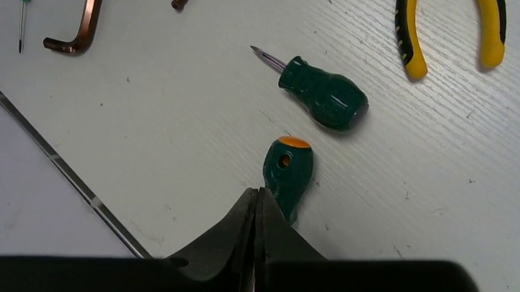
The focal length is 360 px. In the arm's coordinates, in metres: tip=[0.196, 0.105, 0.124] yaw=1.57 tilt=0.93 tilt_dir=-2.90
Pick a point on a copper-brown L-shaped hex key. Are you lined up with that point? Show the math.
Copper-brown L-shaped hex key: at (81, 43)
Where the gripper would land if it went straight down: (307, 182)
Offset right in the image ≈ -0.208 m
Offset up in the image ≈ 0.116 m
Image right, in the arm's axes = (cos(yaw), sin(yaw)) = (cos(1.57), sin(1.57)) = (0.001, 1.000)
Image up, in the arm's axes = (-sin(yaw), cos(yaw)) = (-1.000, 0.001)
Move = offset right × image right + offset up × image up = -0.208 × (0.001, 1.000) + 0.116 × (-1.000, 0.001) = (-0.116, -0.208) m
Target = tip + move = (0.196, 0.105) + (-0.116, -0.208) = (0.080, -0.103) m
Length of the move = √((-0.116)² + (-0.208)²) = 0.238 m
Lined up (within 0.02 m)? 0.238 ≥ 0.02, so no
